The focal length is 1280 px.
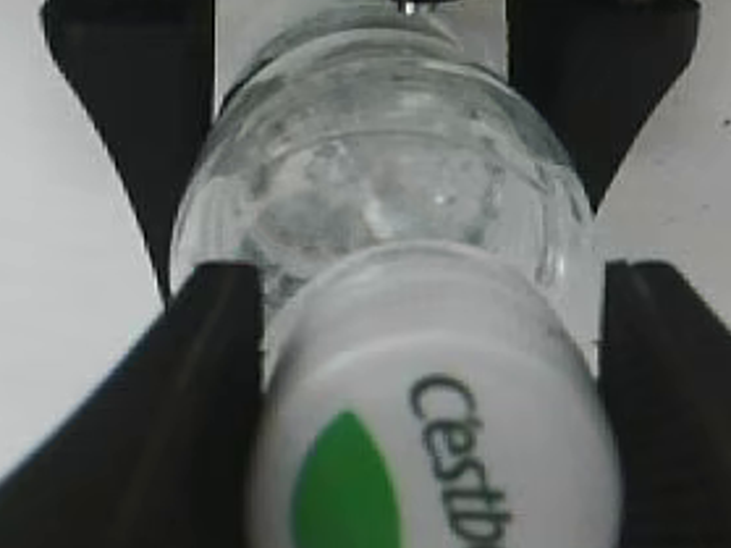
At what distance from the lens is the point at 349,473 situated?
10.4cm

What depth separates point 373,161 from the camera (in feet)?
0.536

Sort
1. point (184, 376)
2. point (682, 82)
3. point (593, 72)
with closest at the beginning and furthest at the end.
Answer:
point (184, 376) → point (593, 72) → point (682, 82)

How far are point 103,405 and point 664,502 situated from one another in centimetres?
4.2

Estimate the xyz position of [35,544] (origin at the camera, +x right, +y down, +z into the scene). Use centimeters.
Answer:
(-1.9, 1.5, 8.0)

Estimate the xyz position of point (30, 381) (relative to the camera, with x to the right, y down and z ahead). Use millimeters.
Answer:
(-71, 22, 287)

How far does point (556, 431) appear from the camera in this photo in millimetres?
103

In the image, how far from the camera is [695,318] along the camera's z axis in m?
0.104

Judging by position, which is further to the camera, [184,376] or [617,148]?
[617,148]

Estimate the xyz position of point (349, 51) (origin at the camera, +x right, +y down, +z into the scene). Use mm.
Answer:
(-2, -32, 182)

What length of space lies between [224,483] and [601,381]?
0.034 metres

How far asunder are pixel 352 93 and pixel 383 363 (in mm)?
77

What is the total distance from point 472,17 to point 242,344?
172 millimetres

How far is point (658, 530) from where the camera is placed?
0.327 feet

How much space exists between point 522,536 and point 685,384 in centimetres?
2.0

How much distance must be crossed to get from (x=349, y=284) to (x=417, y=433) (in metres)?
0.015

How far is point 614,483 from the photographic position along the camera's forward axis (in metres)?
0.107

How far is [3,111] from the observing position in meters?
0.271

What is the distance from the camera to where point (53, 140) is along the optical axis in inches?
10.76

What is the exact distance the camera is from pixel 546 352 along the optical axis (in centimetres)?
10.3

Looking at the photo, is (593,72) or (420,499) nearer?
(420,499)

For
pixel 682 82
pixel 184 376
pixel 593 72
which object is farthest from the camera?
pixel 682 82

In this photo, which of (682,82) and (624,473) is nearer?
(624,473)
